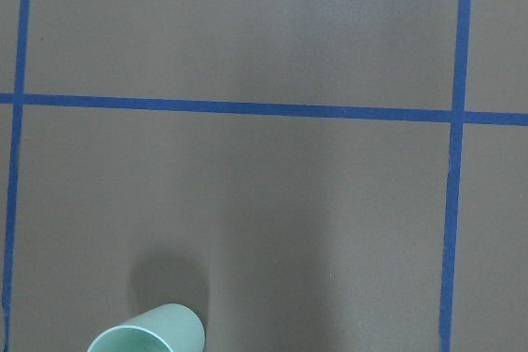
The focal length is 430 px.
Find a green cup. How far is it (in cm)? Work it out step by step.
Location: (141, 350)
Edges: (90, 344), (203, 344)
Span in pixels = 203 − 90 = 113 px
Actual span ≈ 9.1 cm
Depth = focal length × actual span / span in pixels = 430 × 9.1 / 113 = 34.6 cm
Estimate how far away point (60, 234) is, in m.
0.403
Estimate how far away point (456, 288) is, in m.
0.357
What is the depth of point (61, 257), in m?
0.403
